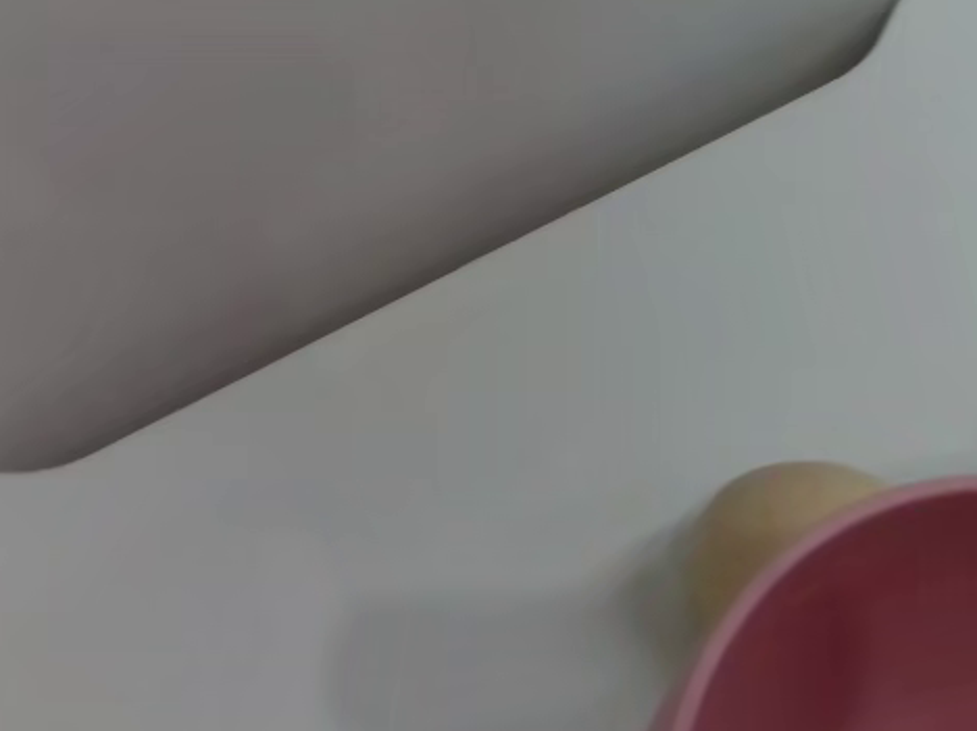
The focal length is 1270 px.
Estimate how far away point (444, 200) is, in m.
0.45
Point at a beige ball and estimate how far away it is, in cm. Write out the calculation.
Location: (773, 519)
Edges: (683, 588), (833, 464)
Span in pixels = √((833 − 683)² + (588 − 464)²) = 195 px
True span ≈ 4.9 cm
Depth = focal length × true span / span in pixels = 1270 × 4.9 / 195 = 31.9 cm
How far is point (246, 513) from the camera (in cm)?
39.5
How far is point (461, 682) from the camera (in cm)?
34.9
